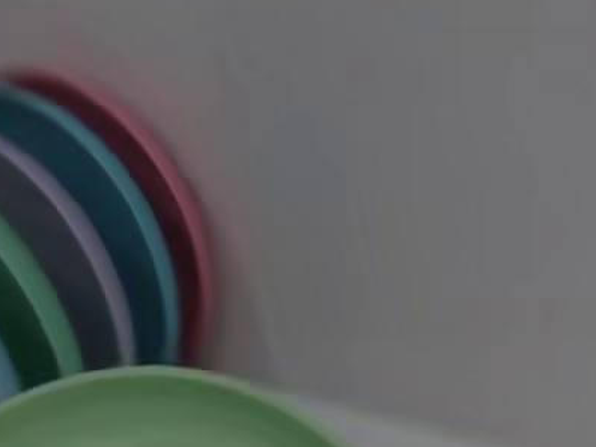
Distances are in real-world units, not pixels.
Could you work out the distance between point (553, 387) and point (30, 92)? 29.6 cm
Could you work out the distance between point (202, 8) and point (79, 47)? 8.0 cm
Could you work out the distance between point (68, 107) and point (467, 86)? 20.6 cm
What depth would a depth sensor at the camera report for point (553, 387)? 41.5 cm
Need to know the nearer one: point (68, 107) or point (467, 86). point (467, 86)
